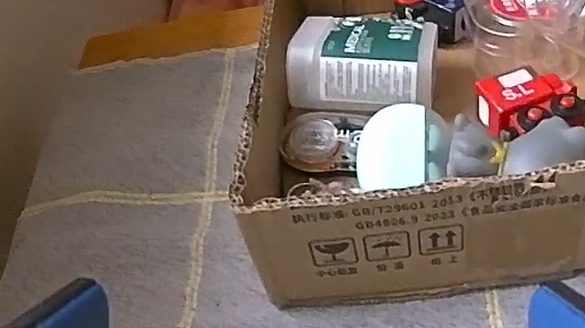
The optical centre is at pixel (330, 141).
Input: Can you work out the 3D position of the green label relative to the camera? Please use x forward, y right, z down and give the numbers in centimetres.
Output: (36.1, 2.4, -3.9)
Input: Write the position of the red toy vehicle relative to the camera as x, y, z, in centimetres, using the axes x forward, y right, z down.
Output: (33.8, 11.0, -1.6)
